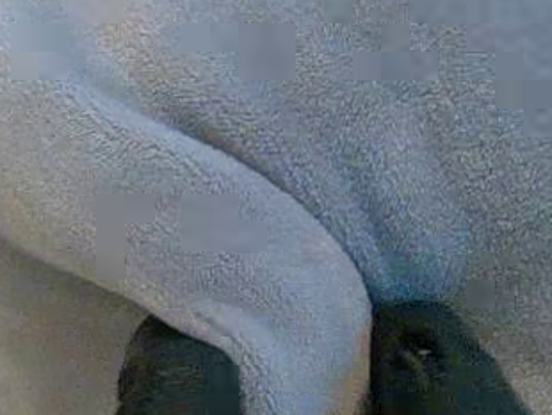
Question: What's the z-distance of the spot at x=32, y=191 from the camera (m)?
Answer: 0.090 m.

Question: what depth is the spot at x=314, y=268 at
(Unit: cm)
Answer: 8.3 cm.

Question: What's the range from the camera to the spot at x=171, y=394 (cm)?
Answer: 6.9 cm.

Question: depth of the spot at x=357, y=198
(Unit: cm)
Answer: 9.1 cm.

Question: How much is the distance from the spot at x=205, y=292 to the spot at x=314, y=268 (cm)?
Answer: 1.3 cm.

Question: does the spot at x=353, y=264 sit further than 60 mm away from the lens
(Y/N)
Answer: Y.

